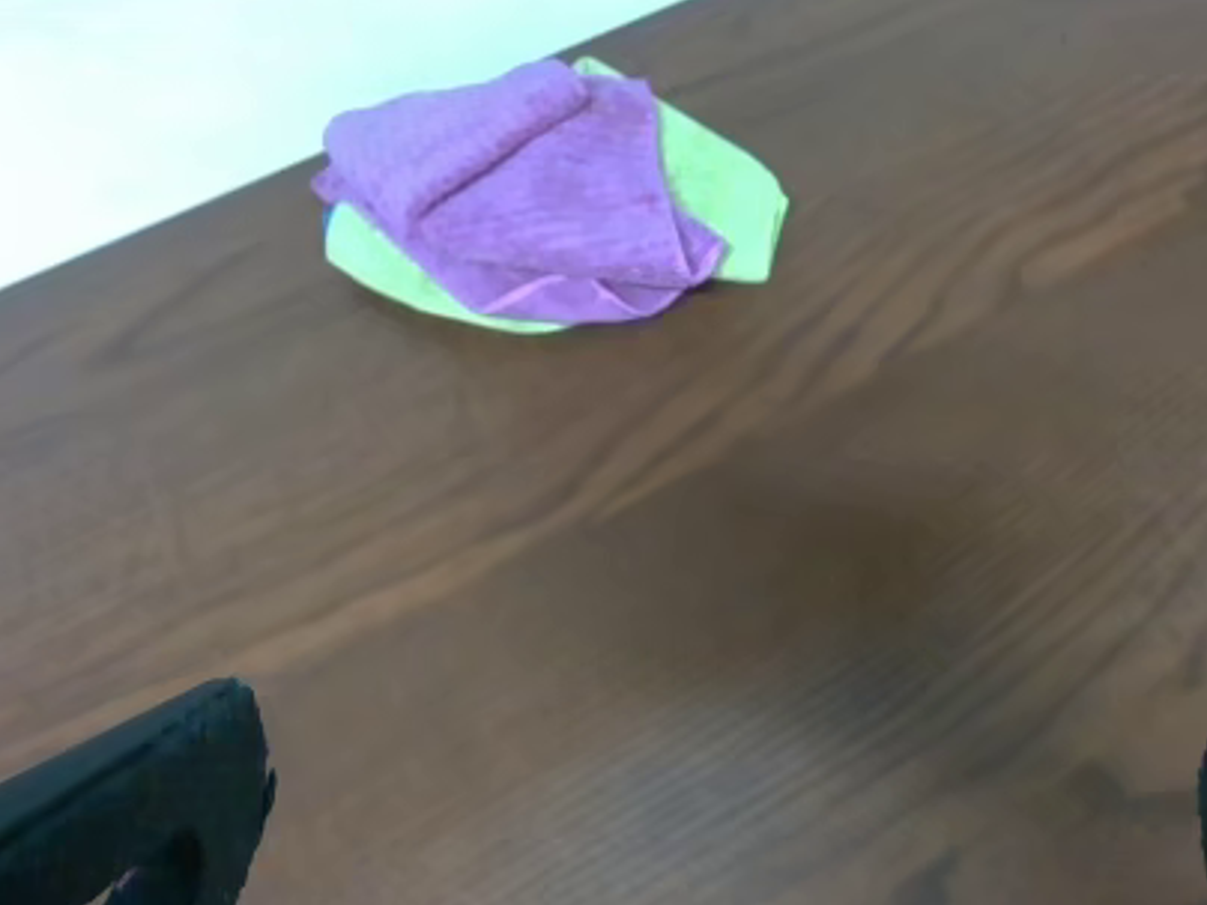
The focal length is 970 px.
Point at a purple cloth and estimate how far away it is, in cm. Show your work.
Location: (500, 171)
Edges: (487, 84), (546, 322)
Span in pixels = sqrt((546 - 487)^2 + (322 - 84)^2) = 245 px
Physical span: about 12.3 cm
Depth = focal length * physical span / span in pixels = 970 * 12.3 / 245 = 48.7 cm
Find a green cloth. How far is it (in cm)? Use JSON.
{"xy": [724, 186], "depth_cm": 48.5}
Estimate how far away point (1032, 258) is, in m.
0.466
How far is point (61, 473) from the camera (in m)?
0.470
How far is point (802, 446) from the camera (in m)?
0.418
